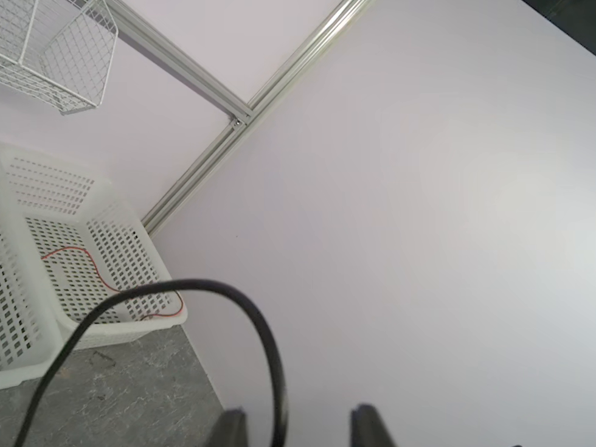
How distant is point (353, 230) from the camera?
0.850m

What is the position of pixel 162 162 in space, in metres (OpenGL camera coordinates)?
(-0.310, 0.134, -0.926)

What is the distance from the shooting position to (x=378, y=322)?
0.808 m

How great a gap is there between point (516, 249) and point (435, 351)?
0.222m

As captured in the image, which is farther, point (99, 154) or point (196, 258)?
point (196, 258)

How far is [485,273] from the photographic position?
75.1 centimetres

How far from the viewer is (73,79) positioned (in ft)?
2.087

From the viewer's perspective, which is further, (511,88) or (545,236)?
(511,88)

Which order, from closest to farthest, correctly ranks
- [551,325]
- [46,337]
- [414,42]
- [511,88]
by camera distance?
1. [46,337]
2. [551,325]
3. [511,88]
4. [414,42]

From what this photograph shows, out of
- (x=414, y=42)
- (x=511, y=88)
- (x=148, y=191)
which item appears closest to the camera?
(x=511, y=88)

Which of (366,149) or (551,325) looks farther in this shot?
(366,149)

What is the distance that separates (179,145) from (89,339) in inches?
17.72

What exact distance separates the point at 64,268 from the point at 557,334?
849mm

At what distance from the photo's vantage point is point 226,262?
0.947m

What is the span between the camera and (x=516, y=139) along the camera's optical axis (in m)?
0.760

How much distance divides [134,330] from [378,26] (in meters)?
0.746

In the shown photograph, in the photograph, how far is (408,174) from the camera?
2.702 ft

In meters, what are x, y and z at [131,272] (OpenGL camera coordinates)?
(-0.318, -0.084, -0.784)

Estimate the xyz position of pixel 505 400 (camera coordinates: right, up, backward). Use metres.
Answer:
(0.349, -0.276, -0.717)

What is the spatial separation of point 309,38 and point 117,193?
0.527m

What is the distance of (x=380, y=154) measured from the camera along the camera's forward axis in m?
0.849

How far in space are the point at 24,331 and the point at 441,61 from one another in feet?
2.712

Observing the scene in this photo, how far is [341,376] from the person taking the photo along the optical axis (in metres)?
0.820
